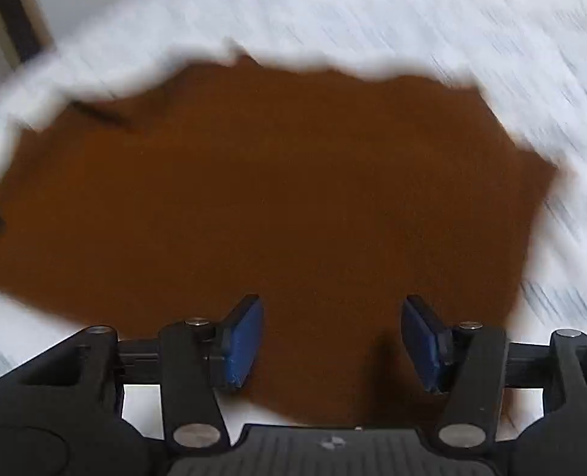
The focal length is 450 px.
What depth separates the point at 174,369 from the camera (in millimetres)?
81

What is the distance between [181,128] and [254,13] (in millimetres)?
220

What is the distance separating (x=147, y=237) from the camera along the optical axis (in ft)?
0.93

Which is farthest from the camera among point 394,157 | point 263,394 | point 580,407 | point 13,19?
point 13,19

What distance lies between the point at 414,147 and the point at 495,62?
15.2 centimetres

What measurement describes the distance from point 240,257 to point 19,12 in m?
1.00

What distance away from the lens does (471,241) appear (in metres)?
0.23

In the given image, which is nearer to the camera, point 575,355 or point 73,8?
point 575,355

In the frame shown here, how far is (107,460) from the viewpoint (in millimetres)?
53

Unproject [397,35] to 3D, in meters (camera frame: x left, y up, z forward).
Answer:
(-0.103, 0.204, 0.413)

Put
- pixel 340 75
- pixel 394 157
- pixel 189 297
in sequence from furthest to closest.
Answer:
pixel 340 75 > pixel 394 157 > pixel 189 297

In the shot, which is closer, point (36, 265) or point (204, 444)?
point (204, 444)

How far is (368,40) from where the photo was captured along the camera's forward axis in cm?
41.2

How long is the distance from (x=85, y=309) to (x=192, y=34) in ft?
1.16

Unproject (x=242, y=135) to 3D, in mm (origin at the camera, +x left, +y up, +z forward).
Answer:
(40, 79, 342)

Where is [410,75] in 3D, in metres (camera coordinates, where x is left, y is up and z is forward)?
(-0.097, 0.136, 0.353)

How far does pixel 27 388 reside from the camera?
0.213 ft

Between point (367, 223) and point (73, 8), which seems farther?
point (73, 8)

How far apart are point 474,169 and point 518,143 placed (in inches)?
1.92

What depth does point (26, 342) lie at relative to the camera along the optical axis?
0.25 meters

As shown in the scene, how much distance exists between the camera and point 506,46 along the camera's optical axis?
1.225 feet

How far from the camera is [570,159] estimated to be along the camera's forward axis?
0.876ft

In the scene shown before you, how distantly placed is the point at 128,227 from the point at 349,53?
25.8 centimetres
